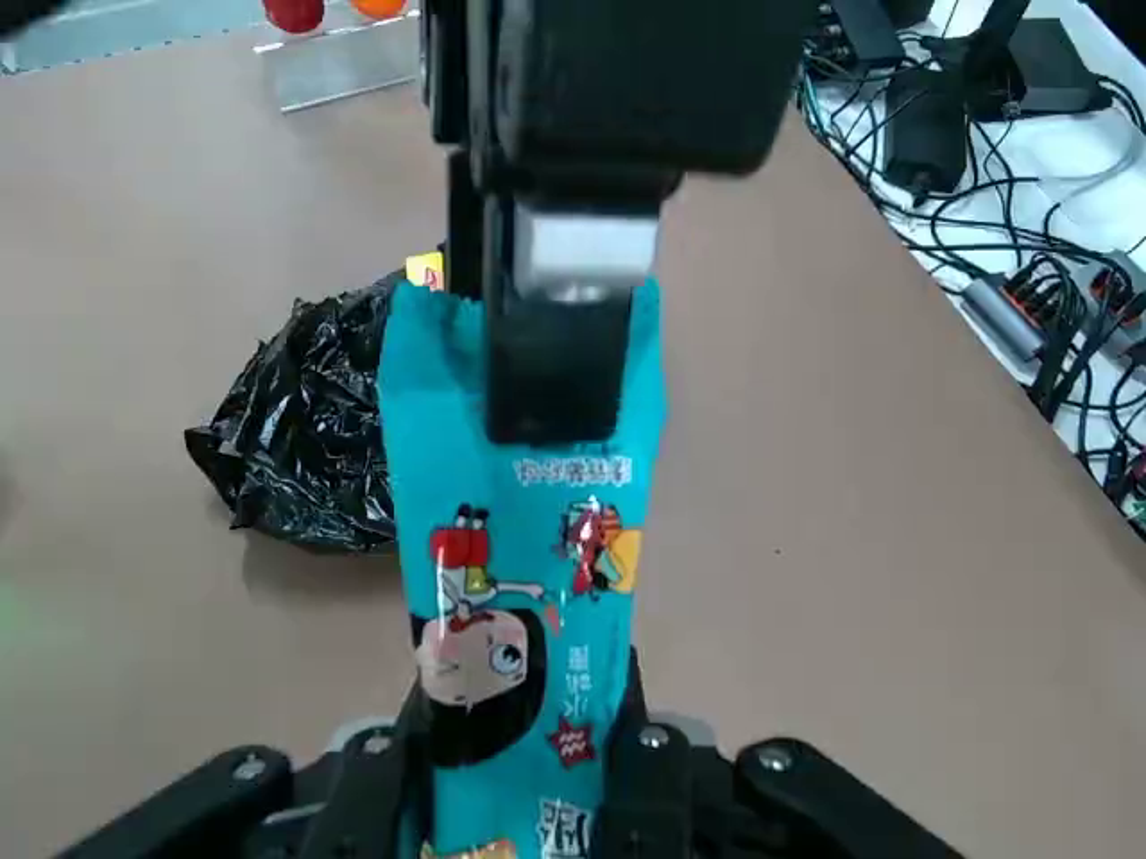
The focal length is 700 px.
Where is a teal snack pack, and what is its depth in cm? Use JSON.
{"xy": [520, 537], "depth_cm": 10.4}
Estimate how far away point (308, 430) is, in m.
0.612
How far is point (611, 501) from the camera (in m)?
0.105
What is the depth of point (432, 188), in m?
0.809
